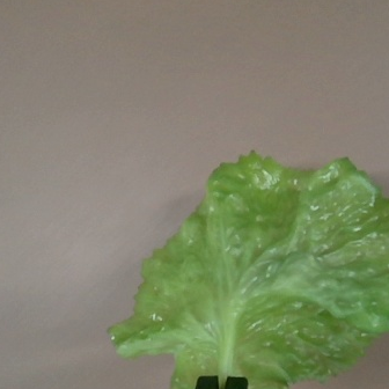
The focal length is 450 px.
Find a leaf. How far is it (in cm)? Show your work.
Position in the image: (274, 281)
Edges: (189, 217), (351, 365)
Size in the image = √((351 − 189)² + (365 − 217)²) = 219 px
Actual size ≈ 9.1 cm
Depth = focal length × actual size ÷ size in the image = 450 × 9.1 ÷ 219 = 18.7 cm
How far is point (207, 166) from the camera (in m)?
0.281
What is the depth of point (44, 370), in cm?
29.7
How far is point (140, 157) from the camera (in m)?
0.284
